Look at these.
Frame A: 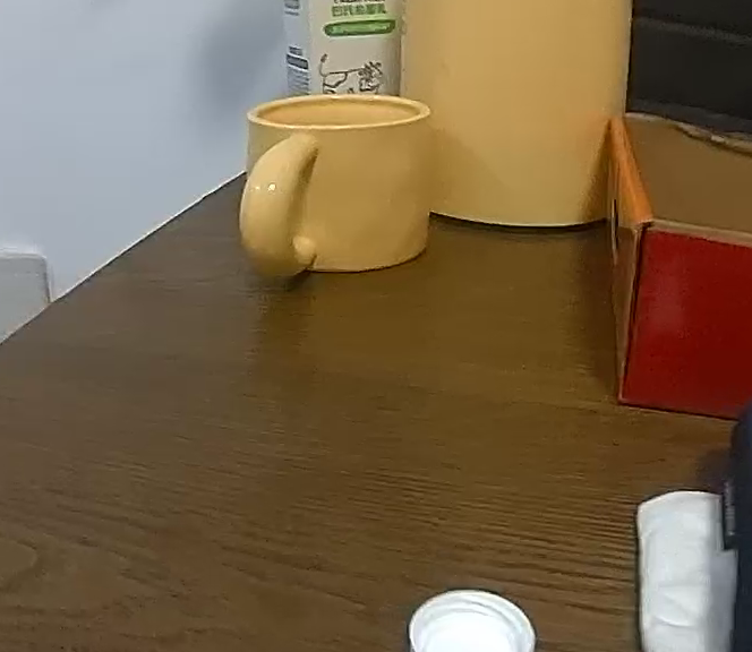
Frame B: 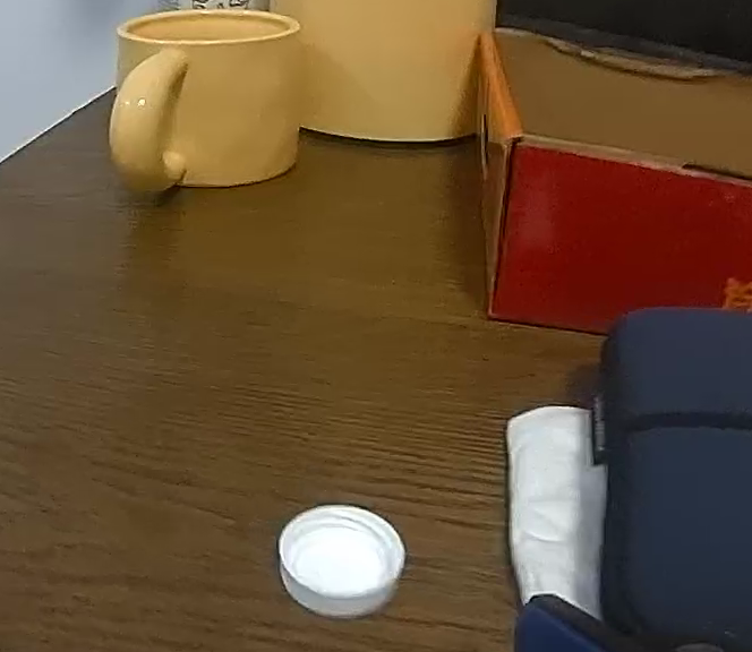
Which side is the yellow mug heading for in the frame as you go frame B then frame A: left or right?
right
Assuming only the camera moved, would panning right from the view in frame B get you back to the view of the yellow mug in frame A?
no
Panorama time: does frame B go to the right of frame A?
yes
